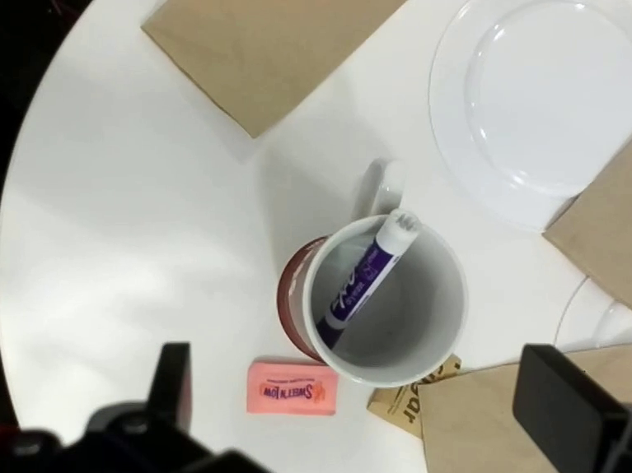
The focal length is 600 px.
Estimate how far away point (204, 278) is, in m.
0.413
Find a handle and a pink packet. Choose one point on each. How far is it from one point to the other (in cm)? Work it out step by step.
Handle: at (389, 187), depth ≈ 33.5 cm
Pink packet: at (292, 387), depth ≈ 41.6 cm
Offset in the image plane ≈ 13.2 cm
Depth offset = 41.6 - 33.5 = 8.1 cm
Distance = sqrt(offset in the image plane^2 + depth offset^2) = sqrt(13.2^2 + 8.1^2) = 15.5 cm
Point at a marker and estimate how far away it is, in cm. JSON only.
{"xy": [363, 281], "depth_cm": 33.7}
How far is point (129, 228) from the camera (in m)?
0.405
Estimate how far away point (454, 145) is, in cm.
43.6
